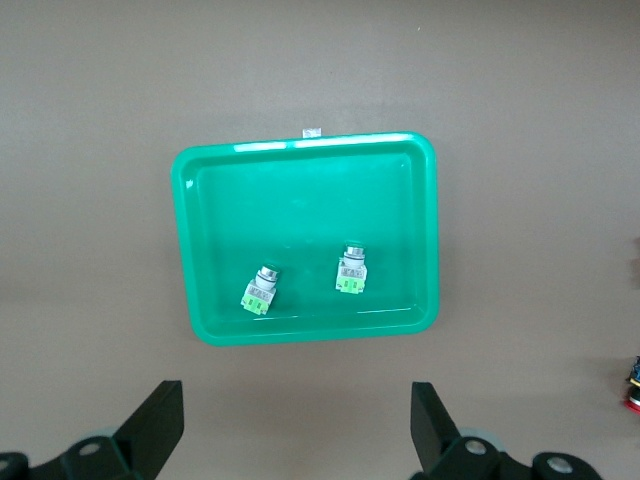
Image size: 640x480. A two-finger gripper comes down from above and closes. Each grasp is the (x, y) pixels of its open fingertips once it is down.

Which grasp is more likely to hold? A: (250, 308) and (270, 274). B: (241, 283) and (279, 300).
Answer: B

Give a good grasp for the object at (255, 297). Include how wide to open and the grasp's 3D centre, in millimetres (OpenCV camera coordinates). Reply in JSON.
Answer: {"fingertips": [[244, 277], [282, 294]], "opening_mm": 57, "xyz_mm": [-82, 57, 532]}

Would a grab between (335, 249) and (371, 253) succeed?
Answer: Yes

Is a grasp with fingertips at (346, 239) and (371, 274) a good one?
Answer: Yes

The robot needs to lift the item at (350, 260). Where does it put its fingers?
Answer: [[330, 262], [371, 270]]

